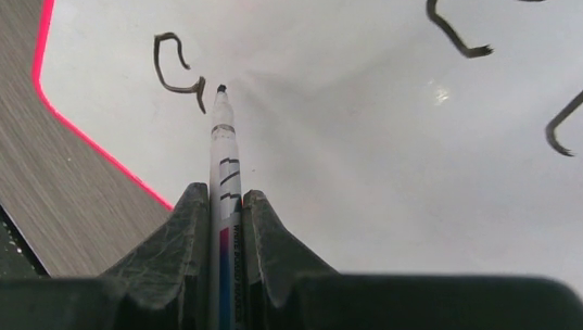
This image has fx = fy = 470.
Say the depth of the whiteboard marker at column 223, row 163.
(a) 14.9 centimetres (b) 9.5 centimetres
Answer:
a
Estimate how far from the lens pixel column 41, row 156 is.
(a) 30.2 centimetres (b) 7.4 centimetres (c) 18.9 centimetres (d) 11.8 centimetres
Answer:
a
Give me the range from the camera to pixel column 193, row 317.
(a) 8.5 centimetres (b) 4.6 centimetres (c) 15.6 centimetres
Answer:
a
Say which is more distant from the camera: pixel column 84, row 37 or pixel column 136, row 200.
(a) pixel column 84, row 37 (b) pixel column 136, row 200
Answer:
b
